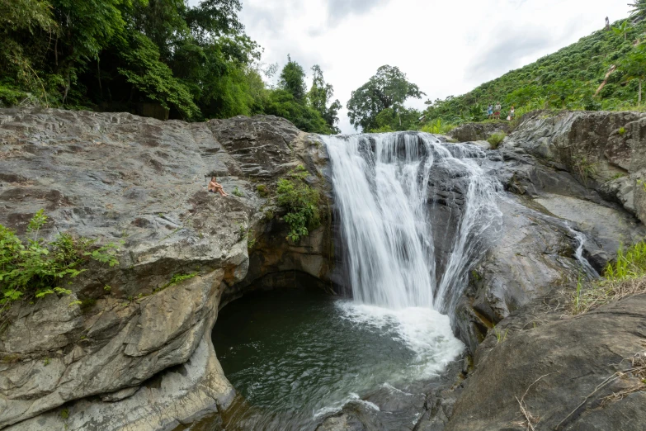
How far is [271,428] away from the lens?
14.4 ft

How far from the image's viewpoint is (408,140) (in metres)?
10.8

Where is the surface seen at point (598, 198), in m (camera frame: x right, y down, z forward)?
(7.14, -0.44, 7.41)

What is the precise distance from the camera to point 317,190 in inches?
356

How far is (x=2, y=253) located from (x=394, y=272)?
779cm

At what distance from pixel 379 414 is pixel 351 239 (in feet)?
16.3

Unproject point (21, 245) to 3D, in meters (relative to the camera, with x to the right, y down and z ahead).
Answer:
(-3.89, 0.39, 3.69)

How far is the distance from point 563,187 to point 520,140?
2.74 m

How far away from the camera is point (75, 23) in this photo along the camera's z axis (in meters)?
8.30

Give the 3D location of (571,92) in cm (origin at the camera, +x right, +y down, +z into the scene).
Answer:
(1058, -522, 1219)

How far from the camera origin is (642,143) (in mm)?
7059

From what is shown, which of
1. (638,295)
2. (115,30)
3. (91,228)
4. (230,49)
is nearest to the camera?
(638,295)

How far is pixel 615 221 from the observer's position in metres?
6.54

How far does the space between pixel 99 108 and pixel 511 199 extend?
601 inches

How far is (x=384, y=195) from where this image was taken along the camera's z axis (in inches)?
377

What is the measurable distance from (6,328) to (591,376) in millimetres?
5768

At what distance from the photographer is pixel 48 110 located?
23.1 ft

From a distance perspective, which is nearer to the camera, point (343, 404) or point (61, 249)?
point (61, 249)

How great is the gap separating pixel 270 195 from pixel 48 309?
5350mm

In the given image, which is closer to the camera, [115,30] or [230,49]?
[115,30]

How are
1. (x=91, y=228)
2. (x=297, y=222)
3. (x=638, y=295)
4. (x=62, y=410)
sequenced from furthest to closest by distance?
(x=297, y=222) > (x=91, y=228) > (x=62, y=410) > (x=638, y=295)

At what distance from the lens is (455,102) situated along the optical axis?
101 feet

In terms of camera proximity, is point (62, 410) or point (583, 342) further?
point (62, 410)
